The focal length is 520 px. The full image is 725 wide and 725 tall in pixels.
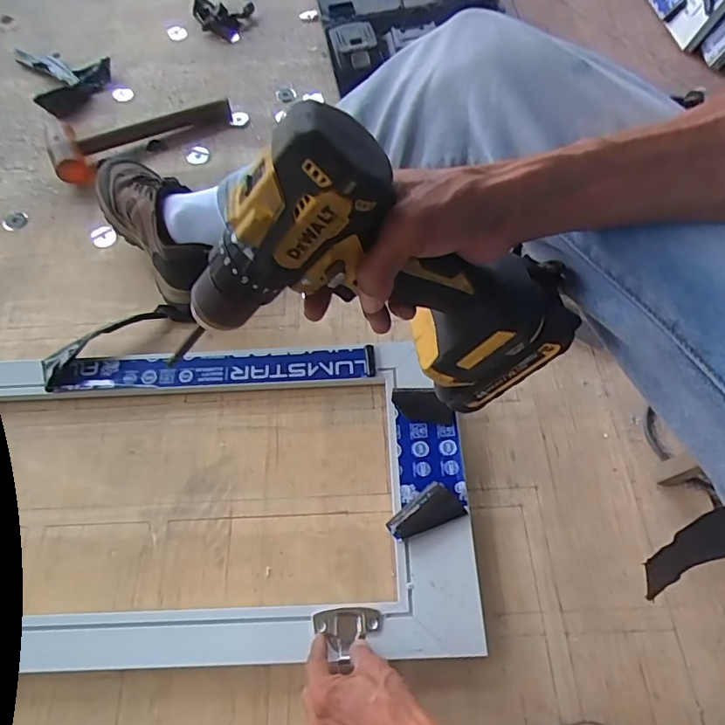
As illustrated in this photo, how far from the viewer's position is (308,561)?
1.733 ft

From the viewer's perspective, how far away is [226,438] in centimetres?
59.9

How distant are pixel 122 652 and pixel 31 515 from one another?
190mm

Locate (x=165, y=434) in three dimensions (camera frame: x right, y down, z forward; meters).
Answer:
(-0.227, 0.083, 0.601)

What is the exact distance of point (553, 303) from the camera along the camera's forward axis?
341 millimetres

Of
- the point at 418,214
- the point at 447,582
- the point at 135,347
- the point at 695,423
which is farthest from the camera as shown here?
the point at 135,347

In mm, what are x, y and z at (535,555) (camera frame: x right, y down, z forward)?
(174, 193, 524)

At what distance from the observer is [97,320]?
2.242ft

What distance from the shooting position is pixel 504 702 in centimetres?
46.7

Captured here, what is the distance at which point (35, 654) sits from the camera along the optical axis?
0.48m

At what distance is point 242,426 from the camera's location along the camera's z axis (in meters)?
0.60

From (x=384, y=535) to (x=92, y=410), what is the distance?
0.37m

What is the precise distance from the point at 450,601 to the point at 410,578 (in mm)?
41

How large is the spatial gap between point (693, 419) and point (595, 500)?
27.3 cm

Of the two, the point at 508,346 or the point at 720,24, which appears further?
the point at 720,24

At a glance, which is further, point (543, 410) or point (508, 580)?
point (543, 410)

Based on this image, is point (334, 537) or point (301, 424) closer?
point (334, 537)

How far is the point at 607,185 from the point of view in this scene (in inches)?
11.31

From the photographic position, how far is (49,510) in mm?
564

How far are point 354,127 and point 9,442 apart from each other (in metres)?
0.57

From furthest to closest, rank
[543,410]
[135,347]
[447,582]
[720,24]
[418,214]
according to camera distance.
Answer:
[720,24]
[135,347]
[543,410]
[447,582]
[418,214]

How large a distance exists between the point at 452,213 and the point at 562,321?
12.1cm

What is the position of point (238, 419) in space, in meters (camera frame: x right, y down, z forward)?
(-0.145, 0.067, 0.609)
